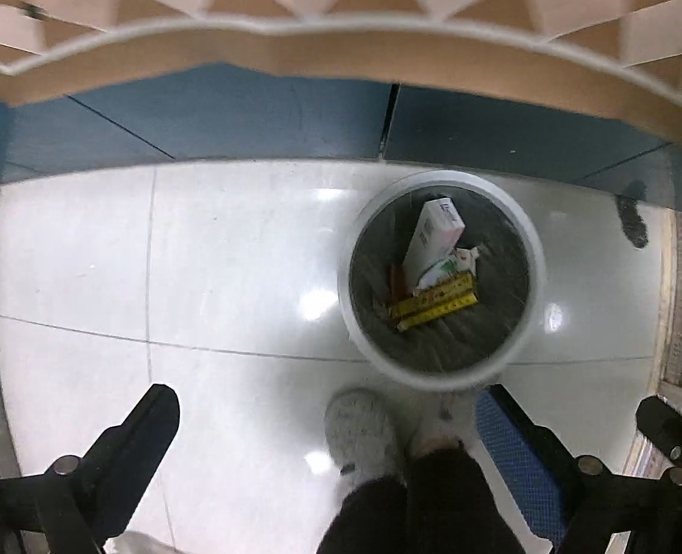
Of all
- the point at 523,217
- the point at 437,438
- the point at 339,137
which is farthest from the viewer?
the point at 437,438

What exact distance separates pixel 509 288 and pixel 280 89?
37.8 centimetres

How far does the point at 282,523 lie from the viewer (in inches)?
27.14

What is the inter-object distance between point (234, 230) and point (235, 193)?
7.3 cm

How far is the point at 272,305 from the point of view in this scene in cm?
68.3

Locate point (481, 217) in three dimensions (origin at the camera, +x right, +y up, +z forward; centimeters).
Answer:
(19.1, 8.1, 47.5)

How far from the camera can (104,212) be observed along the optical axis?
0.688 meters

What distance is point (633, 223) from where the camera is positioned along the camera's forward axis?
0.653 m

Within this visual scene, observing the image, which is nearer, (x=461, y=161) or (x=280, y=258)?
(x=461, y=161)

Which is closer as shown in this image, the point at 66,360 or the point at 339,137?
the point at 339,137

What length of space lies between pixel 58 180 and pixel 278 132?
0.632 metres

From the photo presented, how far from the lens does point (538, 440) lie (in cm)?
8.4

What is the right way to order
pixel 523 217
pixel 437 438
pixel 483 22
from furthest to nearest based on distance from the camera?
pixel 437 438, pixel 523 217, pixel 483 22

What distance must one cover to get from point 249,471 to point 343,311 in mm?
493

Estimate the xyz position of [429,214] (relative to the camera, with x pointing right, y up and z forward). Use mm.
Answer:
(114, 80, 467)

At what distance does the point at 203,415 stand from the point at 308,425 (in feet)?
0.720

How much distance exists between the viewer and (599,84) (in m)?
0.173

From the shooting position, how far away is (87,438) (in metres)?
0.698

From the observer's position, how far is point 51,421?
0.701 metres

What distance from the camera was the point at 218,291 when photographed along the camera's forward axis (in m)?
0.685

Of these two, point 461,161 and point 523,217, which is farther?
point 461,161

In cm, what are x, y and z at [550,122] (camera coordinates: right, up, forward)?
(23.5, 17.2, 34.0)

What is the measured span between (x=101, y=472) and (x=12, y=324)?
3.432 ft
